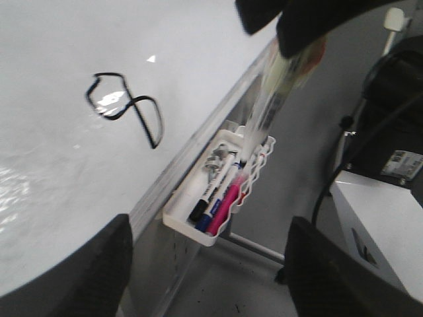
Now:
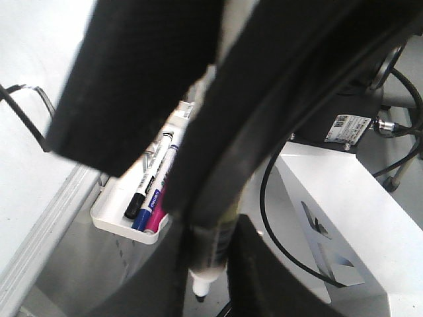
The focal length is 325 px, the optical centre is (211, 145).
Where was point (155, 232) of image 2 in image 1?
[214, 235]
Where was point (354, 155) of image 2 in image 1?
[409, 191]
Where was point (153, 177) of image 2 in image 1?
[216, 188]
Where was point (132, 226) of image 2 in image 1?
[195, 227]
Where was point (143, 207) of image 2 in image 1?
[205, 212]
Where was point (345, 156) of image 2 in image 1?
[399, 190]
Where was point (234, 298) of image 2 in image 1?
on the gripper
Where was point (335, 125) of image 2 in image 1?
[392, 159]
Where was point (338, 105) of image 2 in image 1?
[396, 140]
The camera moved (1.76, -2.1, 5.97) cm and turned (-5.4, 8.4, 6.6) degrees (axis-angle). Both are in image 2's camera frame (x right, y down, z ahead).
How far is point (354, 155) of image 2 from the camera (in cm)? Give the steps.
Same point in image 1: (409, 191)
Lens distortion: small
Without the rotation = (409, 191) rotated by (5.4, -8.4, -6.6) degrees = (350, 139)
Disparity in y = 139 - 155 = -16 px
Pixels from centre = 139 - 145 = -6 px
Depth = (focal length * move down - pixels from centre * move ahead) / disparity = (325 * (-2.1) - (-6) * 5.97) / (-16) = (-682.5 - (-35.82)) / (-16) = -646.68 / (-16) = 40.4 cm
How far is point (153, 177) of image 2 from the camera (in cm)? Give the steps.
Same point in image 1: (216, 188)
Lens distortion: small
Without the rotation = (216, 188) rotated by (5.4, -8.4, -6.6) degrees = (171, 159)
Disparity in x = 171 - 153 = 18 px
Pixels from centre = 171 - 211 = -40 px
Depth = (focal length * move right - pixels from centre * move ahead) / disparity = (325 * 1.76 - (-40) * 5.97) / 18 = (572 - (-238.8)) / 18 = 810.8 / 18 = 45.0 cm
